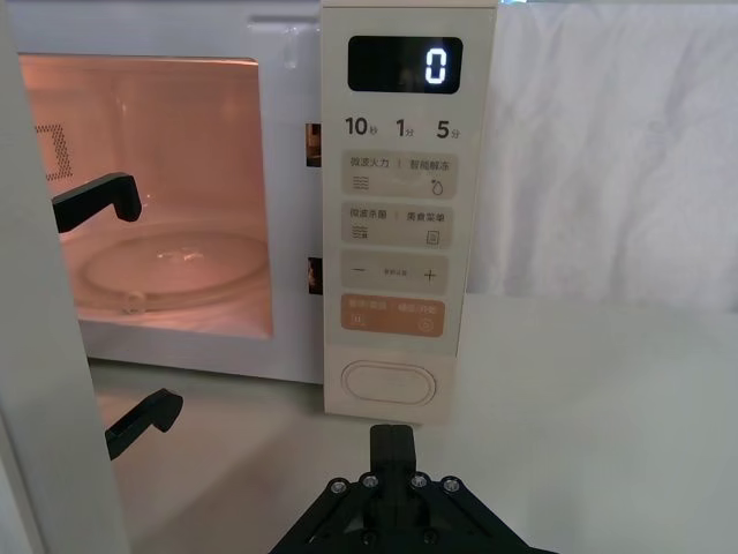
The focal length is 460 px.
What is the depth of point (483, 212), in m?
0.559
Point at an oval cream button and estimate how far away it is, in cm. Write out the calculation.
Pixel: (377, 381)
Endpoints: (342, 378), (434, 386)
Span in pixels = √((434 - 342)² + (386 - 378)²) = 92 px
Actual span ≈ 5.6 cm
Distance = focal length · actual span / span in pixels = 460 · 5.6 / 92 = 28.0 cm
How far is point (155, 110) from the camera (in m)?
0.546
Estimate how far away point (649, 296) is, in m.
0.564
